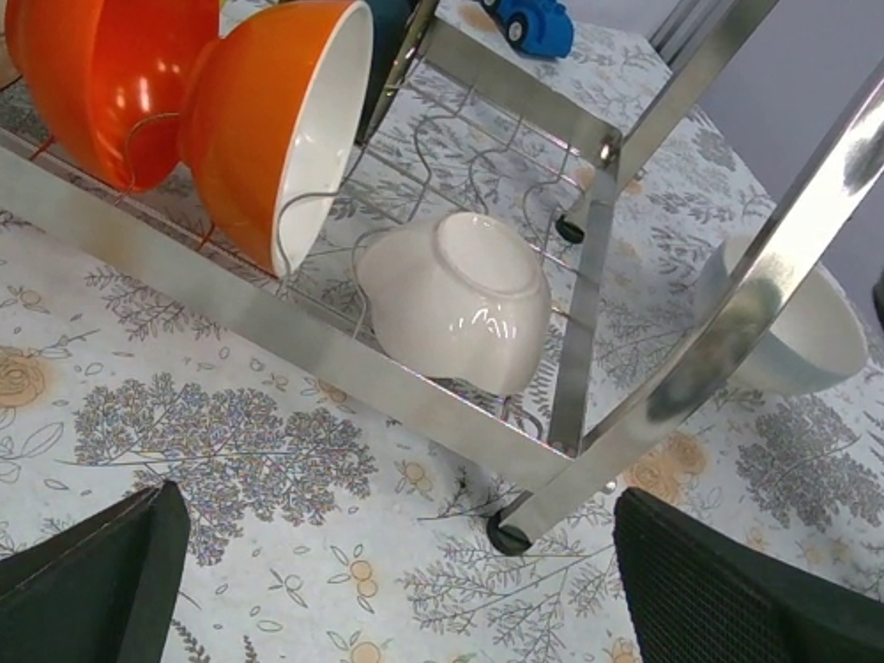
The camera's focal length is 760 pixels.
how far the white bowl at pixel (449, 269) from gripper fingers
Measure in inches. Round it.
8 inches
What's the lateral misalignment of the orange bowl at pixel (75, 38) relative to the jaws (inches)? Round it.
5 inches left
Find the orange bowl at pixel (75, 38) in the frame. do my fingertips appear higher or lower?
lower
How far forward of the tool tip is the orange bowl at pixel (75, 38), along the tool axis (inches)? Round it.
7 inches
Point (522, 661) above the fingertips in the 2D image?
no
